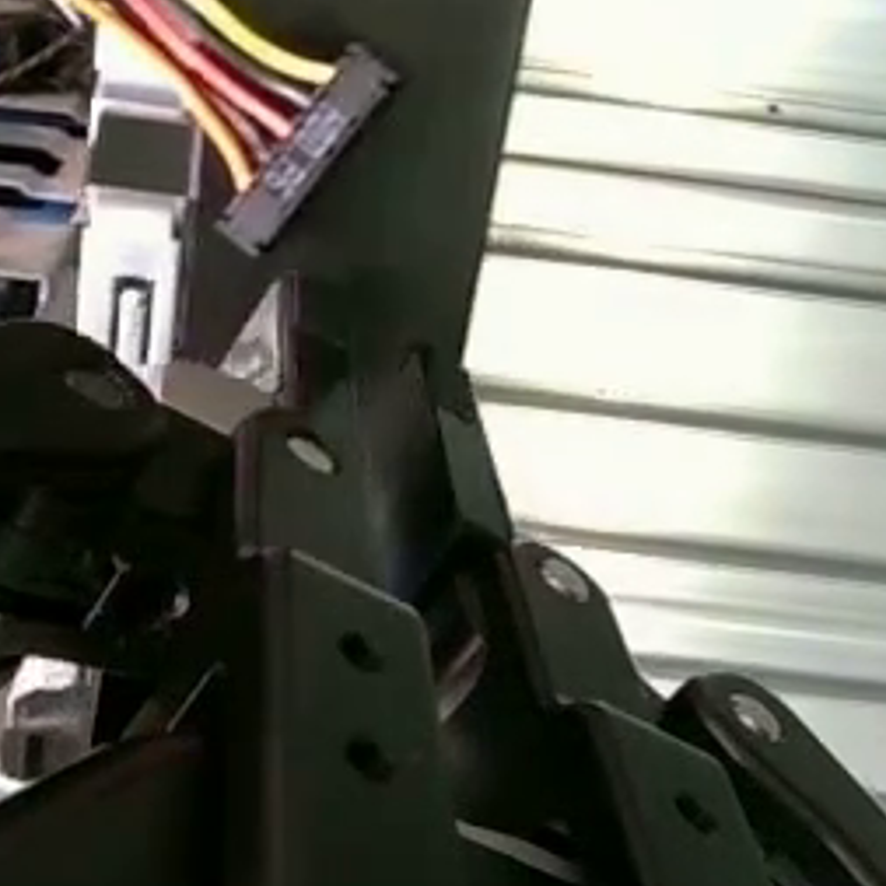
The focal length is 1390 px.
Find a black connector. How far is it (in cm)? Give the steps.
Pixel: (253, 218)
Opposite edges: (236, 244), (377, 60)
Size in the image = sqrt((377 - 236)^2 + (244 - 60)^2) = 232 px
Real size: about 2.4 cm
Distance from the camera = focal length * real size / size in the image = 1390 * 2.4 / 232 = 14.4 cm
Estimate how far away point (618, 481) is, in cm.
37.4
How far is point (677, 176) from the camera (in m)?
0.34
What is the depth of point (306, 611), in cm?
9.4
